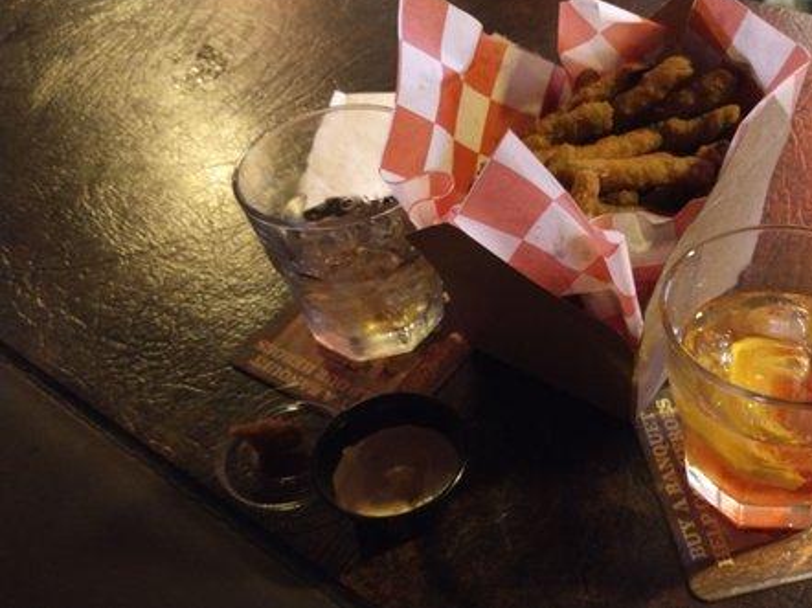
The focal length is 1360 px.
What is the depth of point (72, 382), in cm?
55.0
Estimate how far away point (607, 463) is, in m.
0.504
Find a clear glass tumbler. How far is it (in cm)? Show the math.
Pixel: (785, 366)
Edges: (755, 524), (811, 230)
Apparent size = sqrt((811 - 755)^2 + (524 - 230)^2) = 299 px
True size ≈ 10.6 cm
Depth = focal length * true size / apparent size = 1360 * 10.6 / 299 = 48.2 cm
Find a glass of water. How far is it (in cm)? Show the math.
Pixel: (340, 232)
Edges: (291, 120), (395, 353)
Apparent size = sqrt((395 - 291)^2 + (353 - 120)^2) = 255 px
True size ≈ 10.4 cm
Depth = focal length * true size / apparent size = 1360 * 10.4 / 255 = 55.5 cm
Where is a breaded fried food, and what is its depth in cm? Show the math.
Pixel: (645, 171)
Edges: (566, 169), (715, 171)
Apparent size = sqrt((715 - 566)^2 + (171 - 169)^2) = 149 px
True size ≈ 5.6 cm
Depth = focal length * true size / apparent size = 1360 * 5.6 / 149 = 51.1 cm
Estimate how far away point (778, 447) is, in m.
0.450
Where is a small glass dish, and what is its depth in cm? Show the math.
Pixel: (270, 484)
Edges: (239, 502), (320, 405)
Apparent size = sqrt((320 - 239)^2 + (502 - 405)^2) = 126 px
True size ≈ 4.8 cm
Depth = focal length * true size / apparent size = 1360 * 4.8 / 126 = 51.8 cm
